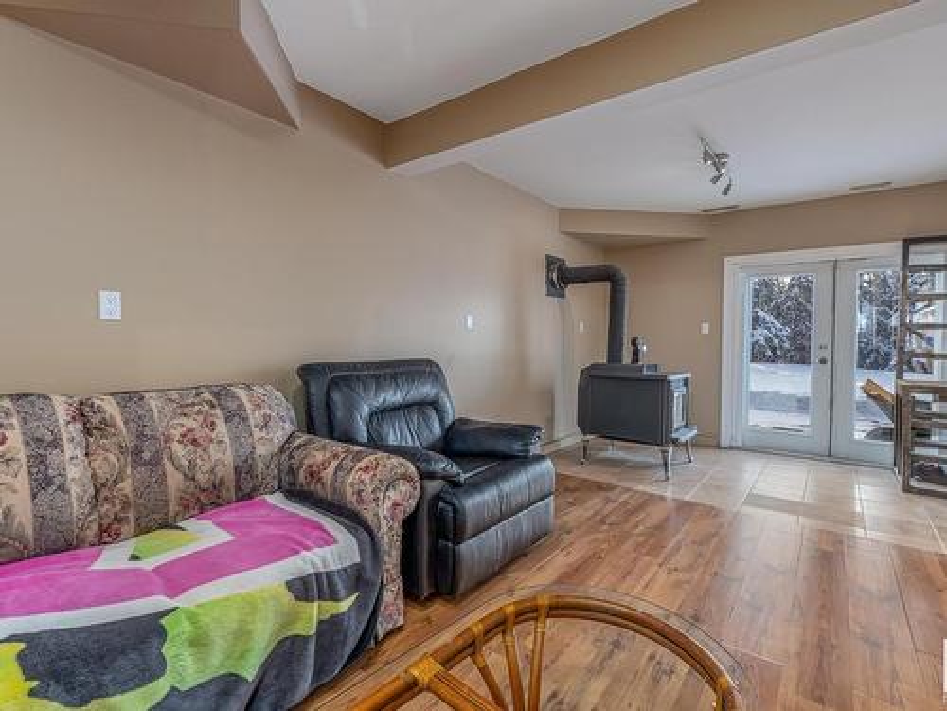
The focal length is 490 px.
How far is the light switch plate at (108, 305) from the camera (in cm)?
194.5
